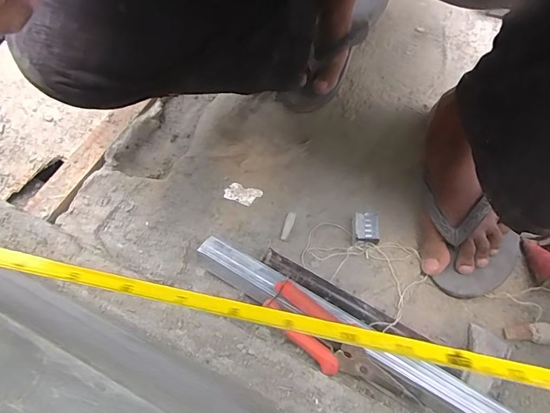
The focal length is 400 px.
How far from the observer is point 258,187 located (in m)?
0.509

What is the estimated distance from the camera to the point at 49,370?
0.646ft

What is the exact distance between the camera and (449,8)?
0.614 meters

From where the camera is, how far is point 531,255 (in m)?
0.444

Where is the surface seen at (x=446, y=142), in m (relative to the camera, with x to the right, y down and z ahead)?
(0.196, -0.073, 0.441)

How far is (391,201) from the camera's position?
48.5 centimetres

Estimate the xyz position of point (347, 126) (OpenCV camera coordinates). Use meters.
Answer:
(0.099, -0.109, 0.536)

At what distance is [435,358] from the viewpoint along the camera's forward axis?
17.3 centimetres

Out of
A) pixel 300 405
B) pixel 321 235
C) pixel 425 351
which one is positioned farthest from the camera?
pixel 321 235

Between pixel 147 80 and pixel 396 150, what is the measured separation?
0.315 meters

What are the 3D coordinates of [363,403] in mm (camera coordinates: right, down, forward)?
(82, 181, 359)

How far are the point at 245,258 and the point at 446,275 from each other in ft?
0.746

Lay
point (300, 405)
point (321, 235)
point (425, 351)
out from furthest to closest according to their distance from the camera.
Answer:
point (321, 235) > point (300, 405) > point (425, 351)

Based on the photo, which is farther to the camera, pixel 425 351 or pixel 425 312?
pixel 425 312

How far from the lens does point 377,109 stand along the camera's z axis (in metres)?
0.547

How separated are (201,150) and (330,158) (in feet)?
0.551

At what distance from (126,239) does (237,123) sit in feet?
0.657

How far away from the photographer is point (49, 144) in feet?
1.888

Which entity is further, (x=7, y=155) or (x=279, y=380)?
(x=7, y=155)

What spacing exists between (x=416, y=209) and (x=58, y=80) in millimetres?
397

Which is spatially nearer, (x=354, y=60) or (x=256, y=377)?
(x=256, y=377)

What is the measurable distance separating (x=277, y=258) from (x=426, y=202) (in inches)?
7.24

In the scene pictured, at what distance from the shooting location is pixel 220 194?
20.18 inches
